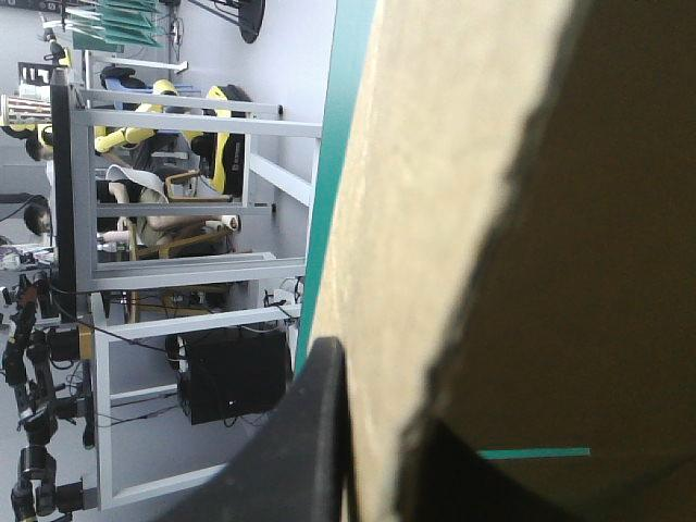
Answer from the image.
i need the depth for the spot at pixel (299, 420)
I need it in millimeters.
approx. 82 mm
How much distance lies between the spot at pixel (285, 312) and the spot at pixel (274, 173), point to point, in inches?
approx. 34.7 in
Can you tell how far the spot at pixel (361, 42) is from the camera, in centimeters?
approx. 48.6 cm
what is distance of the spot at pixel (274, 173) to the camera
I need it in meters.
approx. 2.821 m
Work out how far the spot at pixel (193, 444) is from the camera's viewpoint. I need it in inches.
approx. 105.0 in
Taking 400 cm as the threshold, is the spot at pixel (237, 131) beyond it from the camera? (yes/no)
no
